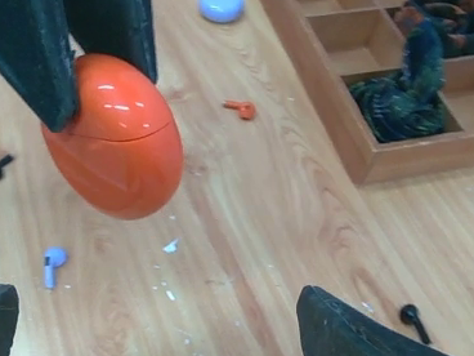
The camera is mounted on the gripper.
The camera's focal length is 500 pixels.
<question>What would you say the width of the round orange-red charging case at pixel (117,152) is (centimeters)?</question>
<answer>The round orange-red charging case at pixel (117,152) is approximately 3.2 cm in width.</answer>
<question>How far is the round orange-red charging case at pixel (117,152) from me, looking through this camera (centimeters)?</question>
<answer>The round orange-red charging case at pixel (117,152) appears at a camera distance of 12.9 cm.</answer>
